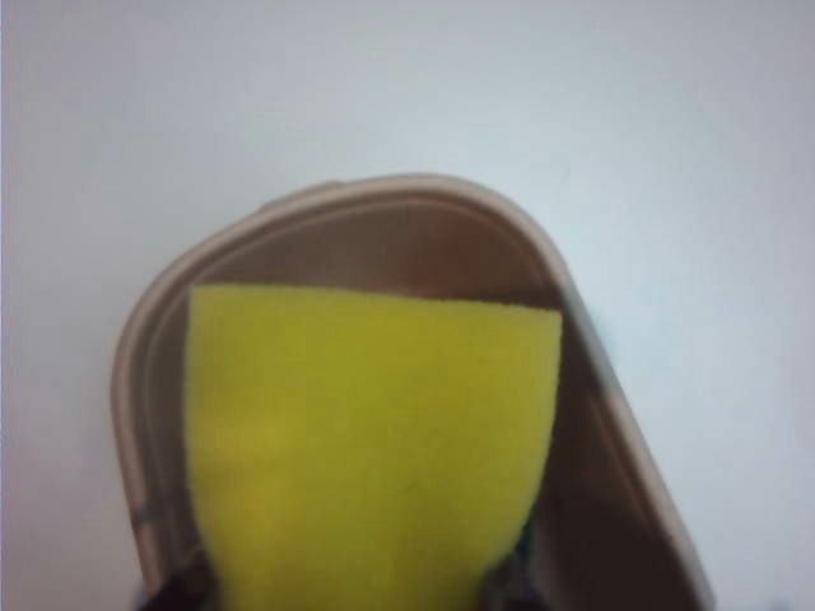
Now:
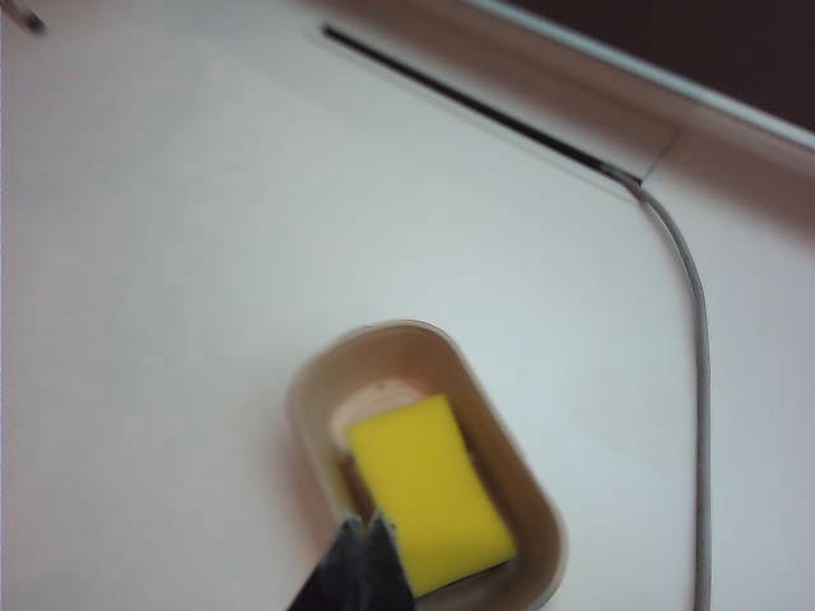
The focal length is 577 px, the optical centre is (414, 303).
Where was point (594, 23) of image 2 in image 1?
out of view
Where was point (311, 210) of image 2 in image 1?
out of view
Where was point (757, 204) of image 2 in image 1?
out of view
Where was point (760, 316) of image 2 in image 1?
out of view
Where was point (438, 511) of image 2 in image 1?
out of view
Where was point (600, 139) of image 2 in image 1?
out of view
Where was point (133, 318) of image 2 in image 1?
out of view
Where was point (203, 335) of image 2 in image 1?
[24, 170]
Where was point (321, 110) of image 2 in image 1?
out of view
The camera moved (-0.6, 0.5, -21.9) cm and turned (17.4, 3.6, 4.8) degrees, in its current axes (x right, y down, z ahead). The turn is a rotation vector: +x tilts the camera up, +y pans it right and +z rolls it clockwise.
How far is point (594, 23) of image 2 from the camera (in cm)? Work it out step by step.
Match in image 1: out of view, so can't triangulate
Depth by eye ≈ 52.9 cm
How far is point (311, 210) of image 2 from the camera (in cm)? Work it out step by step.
Match in image 1: out of view, so can't triangulate
Depth by eye ≈ 49.3 cm
